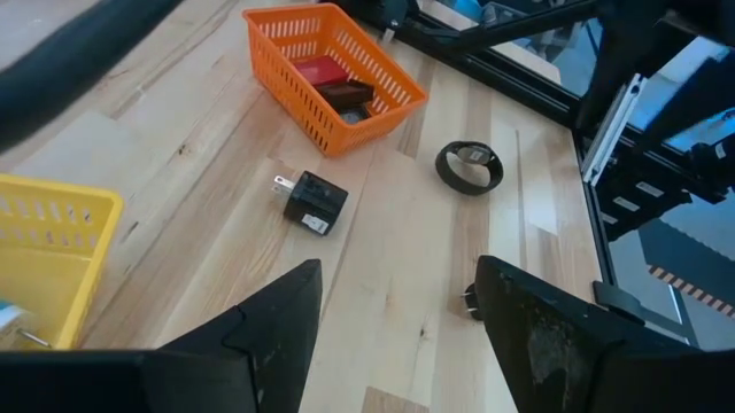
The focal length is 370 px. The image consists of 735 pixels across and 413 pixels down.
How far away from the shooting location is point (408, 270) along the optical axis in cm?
30.7

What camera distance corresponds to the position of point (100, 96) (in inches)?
11.37

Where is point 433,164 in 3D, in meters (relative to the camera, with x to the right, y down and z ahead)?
(0.067, -0.048, 0.394)

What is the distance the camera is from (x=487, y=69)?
524 millimetres

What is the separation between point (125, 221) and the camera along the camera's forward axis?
0.244 meters

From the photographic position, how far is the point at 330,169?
1.102 feet

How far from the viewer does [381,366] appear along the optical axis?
0.254 metres

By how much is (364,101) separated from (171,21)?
0.207 meters

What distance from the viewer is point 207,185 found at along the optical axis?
28.1 centimetres

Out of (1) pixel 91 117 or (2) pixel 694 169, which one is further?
(2) pixel 694 169

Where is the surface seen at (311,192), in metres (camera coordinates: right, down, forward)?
(-0.043, -0.013, 0.274)

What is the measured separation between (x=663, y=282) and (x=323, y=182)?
2.268 meters

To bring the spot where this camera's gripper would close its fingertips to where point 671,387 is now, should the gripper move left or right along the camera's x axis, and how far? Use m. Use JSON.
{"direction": "right", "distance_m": 0.028}

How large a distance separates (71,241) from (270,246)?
11.6cm

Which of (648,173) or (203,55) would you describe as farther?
(648,173)

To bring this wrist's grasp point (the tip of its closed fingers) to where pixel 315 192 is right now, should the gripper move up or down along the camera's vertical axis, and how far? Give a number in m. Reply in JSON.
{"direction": "up", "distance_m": 0.032}

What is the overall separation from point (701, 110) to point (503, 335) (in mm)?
252

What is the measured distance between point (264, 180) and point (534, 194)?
0.305 m

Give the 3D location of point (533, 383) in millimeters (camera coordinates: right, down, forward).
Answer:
(34, 37, 78)

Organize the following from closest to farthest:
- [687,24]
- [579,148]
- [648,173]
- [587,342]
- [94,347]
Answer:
1. [587,342]
2. [94,347]
3. [687,24]
4. [579,148]
5. [648,173]

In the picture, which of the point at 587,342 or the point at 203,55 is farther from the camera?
the point at 203,55

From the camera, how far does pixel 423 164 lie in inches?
15.25

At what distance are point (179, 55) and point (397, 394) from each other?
0.346 metres

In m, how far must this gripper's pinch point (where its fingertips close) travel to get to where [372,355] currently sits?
0.168

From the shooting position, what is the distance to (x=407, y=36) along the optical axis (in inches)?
19.97

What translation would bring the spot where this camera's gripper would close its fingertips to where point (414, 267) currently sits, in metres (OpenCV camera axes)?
(0.027, 0.029, 0.200)

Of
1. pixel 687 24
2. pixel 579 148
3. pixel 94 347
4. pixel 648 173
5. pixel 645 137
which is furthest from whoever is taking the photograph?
pixel 648 173
